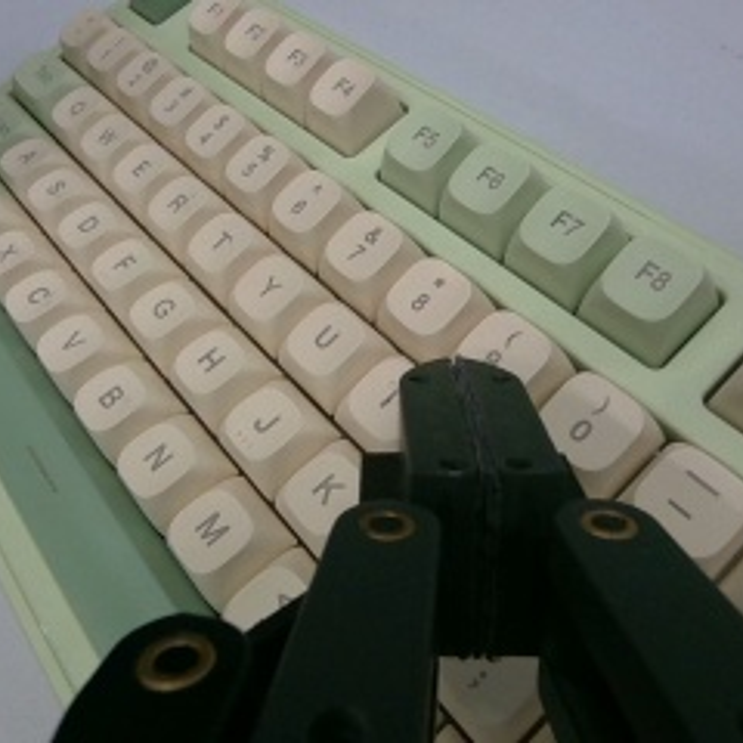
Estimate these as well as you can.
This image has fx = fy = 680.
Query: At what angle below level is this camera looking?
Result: Around 57 degrees.
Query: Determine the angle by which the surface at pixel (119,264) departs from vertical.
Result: Around 88 degrees.
